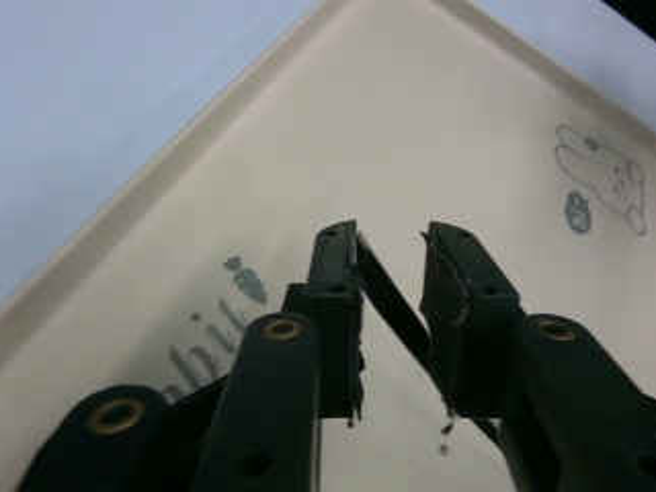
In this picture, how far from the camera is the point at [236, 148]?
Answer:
About 18.2 centimetres.
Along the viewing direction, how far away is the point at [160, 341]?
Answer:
About 13.7 centimetres.
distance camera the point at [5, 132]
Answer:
About 15.5 centimetres.
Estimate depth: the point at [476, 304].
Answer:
About 7.1 centimetres.
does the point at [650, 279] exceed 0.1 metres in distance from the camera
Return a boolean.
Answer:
True
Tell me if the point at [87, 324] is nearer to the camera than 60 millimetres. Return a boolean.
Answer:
False
